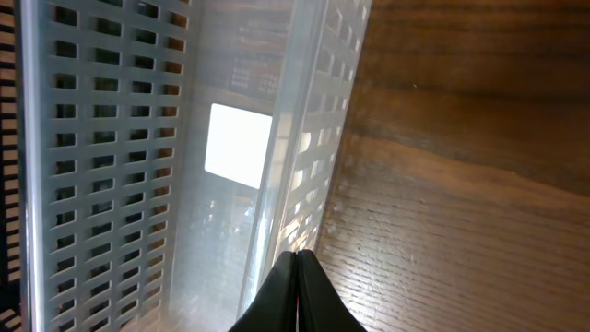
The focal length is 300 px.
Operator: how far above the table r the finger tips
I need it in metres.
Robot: 0.080
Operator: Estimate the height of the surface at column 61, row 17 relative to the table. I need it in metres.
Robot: 0.067
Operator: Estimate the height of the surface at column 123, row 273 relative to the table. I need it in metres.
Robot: 0.035
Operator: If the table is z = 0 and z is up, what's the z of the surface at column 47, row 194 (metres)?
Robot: 0.076
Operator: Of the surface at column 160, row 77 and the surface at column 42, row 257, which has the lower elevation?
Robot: surface at column 160, row 77
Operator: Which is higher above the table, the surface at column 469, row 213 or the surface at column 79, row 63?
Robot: surface at column 79, row 63
